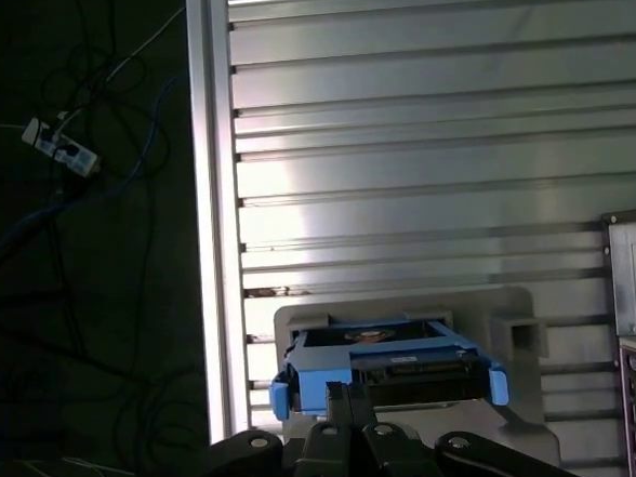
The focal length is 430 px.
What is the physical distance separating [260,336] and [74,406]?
44.70 inches

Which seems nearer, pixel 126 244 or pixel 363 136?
pixel 363 136

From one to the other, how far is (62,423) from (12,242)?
56.6 centimetres

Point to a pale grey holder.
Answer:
(516,330)

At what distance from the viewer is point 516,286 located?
36.4cm

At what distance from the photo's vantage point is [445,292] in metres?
0.366

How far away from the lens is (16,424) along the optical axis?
122.3cm

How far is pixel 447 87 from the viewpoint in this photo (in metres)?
0.372

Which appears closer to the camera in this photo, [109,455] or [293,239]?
[293,239]

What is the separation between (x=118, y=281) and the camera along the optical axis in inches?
47.84

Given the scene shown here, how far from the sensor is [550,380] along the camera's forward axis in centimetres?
36.1

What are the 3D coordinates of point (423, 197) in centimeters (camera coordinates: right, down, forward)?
(9.1, -3.6, 37.0)

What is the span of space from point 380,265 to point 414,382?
0.542 ft

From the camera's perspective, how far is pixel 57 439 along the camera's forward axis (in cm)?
121.9

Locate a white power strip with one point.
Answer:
[61, 148]

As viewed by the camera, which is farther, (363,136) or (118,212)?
(118,212)

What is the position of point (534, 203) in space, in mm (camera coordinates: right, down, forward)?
(186, -30, 366)

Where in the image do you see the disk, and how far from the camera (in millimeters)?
[402,370], 215 millimeters

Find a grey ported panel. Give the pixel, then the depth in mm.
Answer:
(635, 341), 331 mm

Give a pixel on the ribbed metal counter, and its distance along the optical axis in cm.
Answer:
(402, 135), 37.3 cm

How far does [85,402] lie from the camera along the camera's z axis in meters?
1.214

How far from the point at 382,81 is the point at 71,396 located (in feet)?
4.207
